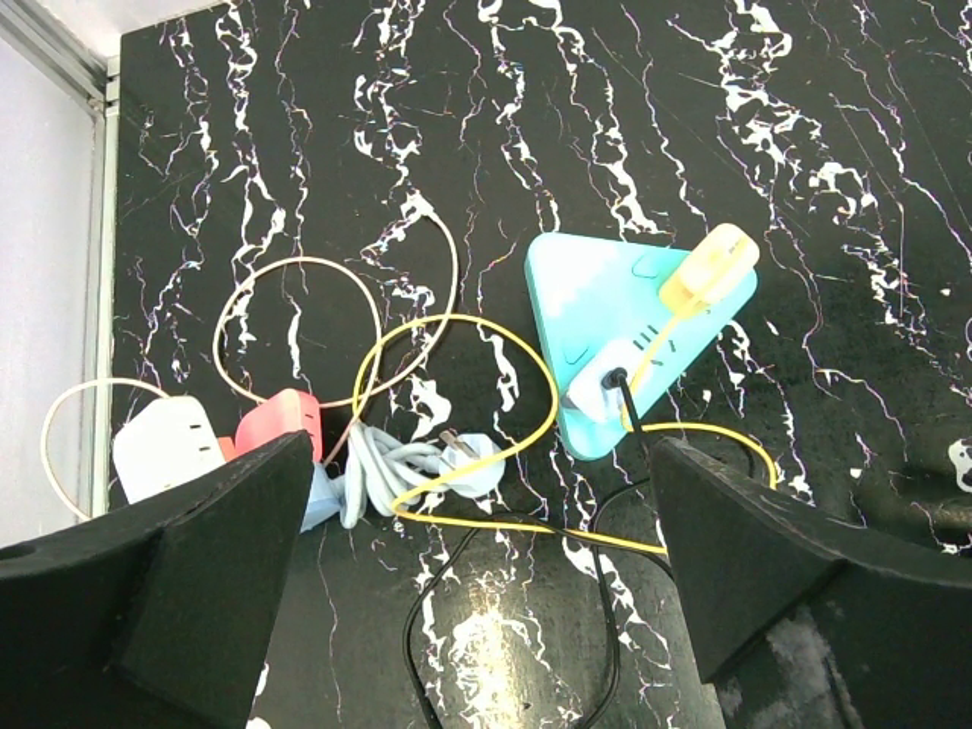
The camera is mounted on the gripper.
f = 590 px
(1) If the camera swivels sideways, in which direction, right or left, does the white plug seen at (167,447) get centred before it is lost? Answer in JSON.
Solution: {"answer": "left"}
(2) If someone blew on the white plug seen at (167,447) from the side facing the middle of the photo, which way would it drift in the image, left or right? Answer in JSON.
Solution: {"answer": "left"}
(3) If this photo were flipped upside down, would the white plug seen at (167,447) appear above the yellow plug seen at (714,269)? Answer in JSON.
Solution: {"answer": "yes"}
